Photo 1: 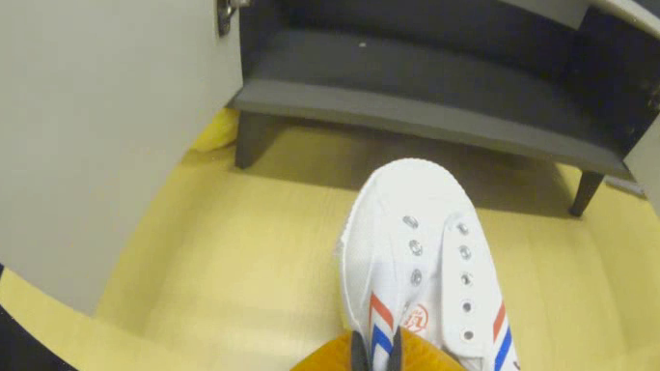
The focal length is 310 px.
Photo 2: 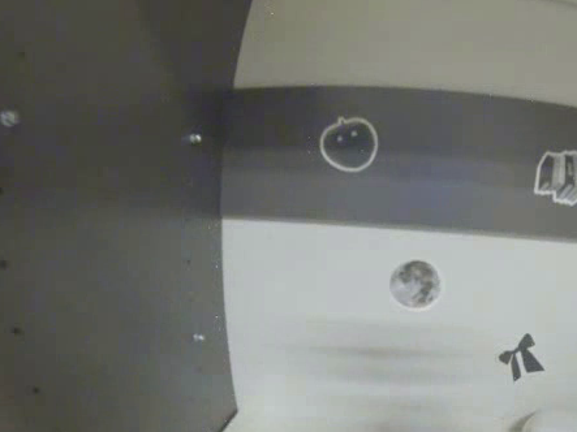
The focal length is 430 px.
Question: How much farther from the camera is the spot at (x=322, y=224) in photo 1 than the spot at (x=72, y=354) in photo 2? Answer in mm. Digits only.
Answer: 67

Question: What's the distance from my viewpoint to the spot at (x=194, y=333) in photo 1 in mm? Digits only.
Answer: 176

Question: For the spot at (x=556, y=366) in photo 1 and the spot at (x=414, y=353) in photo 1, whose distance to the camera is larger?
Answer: spot at (x=556, y=366) in photo 1

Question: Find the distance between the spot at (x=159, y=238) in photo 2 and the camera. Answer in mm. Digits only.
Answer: 269

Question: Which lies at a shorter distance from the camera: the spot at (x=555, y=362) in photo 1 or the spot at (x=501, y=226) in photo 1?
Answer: spot at (x=555, y=362) in photo 1

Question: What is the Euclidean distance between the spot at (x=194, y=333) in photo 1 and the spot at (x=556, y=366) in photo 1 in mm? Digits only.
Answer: 275

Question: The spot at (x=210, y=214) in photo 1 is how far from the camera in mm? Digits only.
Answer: 249

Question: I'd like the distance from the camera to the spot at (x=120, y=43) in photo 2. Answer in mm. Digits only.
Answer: 198

